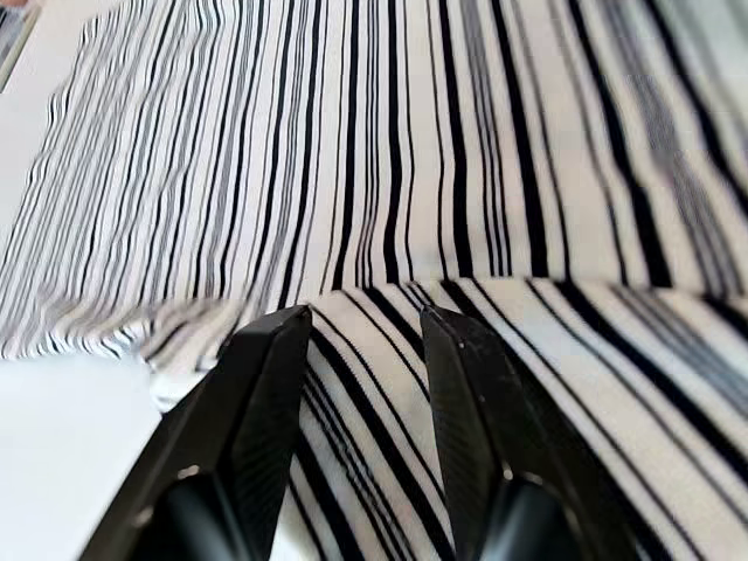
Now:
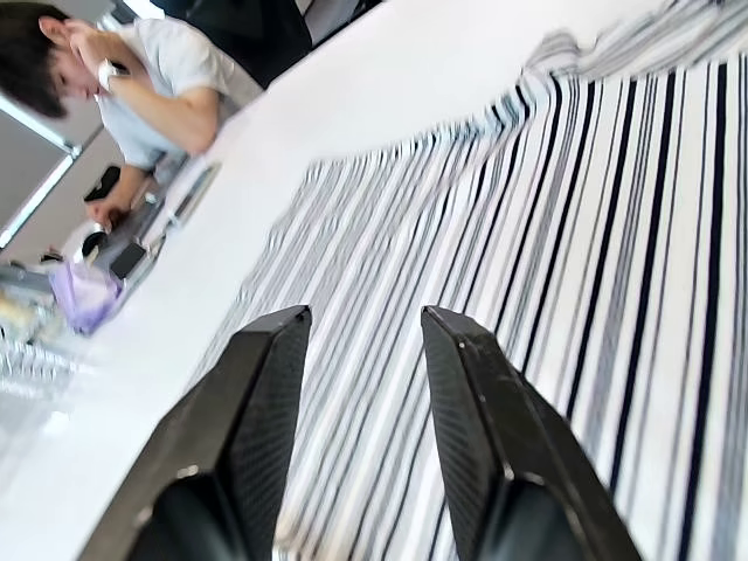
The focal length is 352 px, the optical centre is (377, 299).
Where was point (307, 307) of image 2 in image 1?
moved
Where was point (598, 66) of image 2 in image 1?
out of view
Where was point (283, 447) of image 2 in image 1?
on the gripper
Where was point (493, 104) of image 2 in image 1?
out of view
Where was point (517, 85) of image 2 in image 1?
out of view
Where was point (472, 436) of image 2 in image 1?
on the gripper
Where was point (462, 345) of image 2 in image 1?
on the gripper
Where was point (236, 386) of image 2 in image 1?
on the gripper
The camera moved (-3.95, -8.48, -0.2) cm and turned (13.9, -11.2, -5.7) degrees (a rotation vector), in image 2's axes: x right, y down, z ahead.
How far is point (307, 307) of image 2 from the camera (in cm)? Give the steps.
Same point in image 1: it moved, so can't triangulate
Depth by eye ≈ 9.8 cm
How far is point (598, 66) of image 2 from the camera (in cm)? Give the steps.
Same point in image 1: out of view, so can't triangulate
Depth by eye ≈ 23.2 cm
